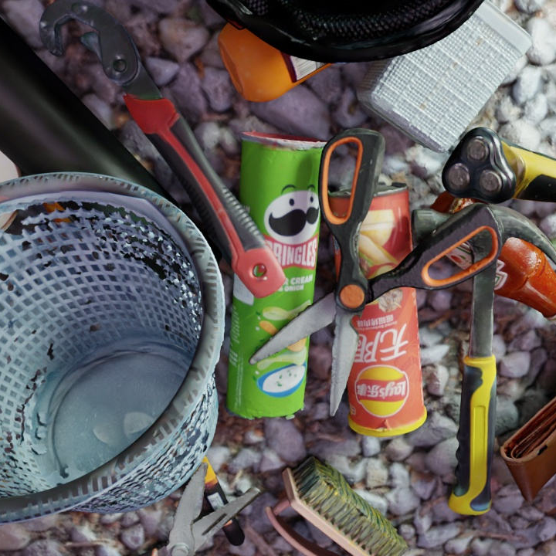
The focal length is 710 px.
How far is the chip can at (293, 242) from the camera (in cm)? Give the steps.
Opposite edges: (284, 135), (266, 417)
Real size across the view: about 23.6 cm
Size in the image = sqrt((284 - 266)^2 + (417 - 135)^2) = 283 px
Distance = focal length * real size / size in the image = 710 * 23.6 / 283 = 59.2 cm
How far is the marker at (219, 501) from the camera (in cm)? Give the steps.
Opposite edges: (203, 461), (242, 544)
Real size across the view: about 8.6 cm
Size in the image = sqrt((242 - 203)^2 + (544 - 461)^2) = 92 px
Distance = focal length * real size / size in the image = 710 * 8.6 / 92 = 66.4 cm
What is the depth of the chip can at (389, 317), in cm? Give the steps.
Opposite edges: (378, 186), (397, 435)
Real size across the view: about 21.7 cm
Size in the image = sqrt((397 - 378)^2 + (435 - 186)^2) = 250 px
Distance = focal length * real size / size in the image = 710 * 21.7 / 250 = 61.6 cm
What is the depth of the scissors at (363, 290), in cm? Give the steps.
Opposite edges: (384, 147), (249, 359)
Real size across the view: about 19.6 cm
Size in the image = sqrt((384 - 249)^2 + (359 - 147)^2) = 251 px
Distance = focal length * real size / size in the image = 710 * 19.6 / 251 = 55.4 cm
